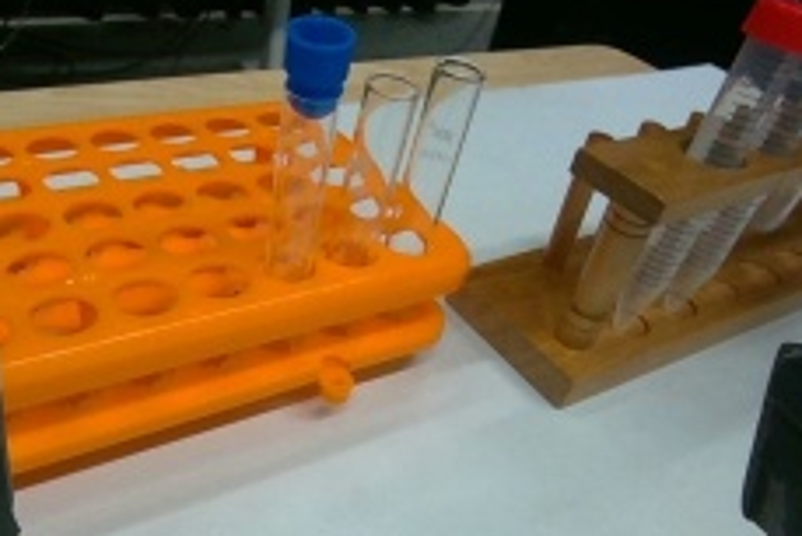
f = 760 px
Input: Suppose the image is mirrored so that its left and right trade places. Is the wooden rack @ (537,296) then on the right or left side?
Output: Left.
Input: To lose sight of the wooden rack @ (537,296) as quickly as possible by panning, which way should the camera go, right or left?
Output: Left.
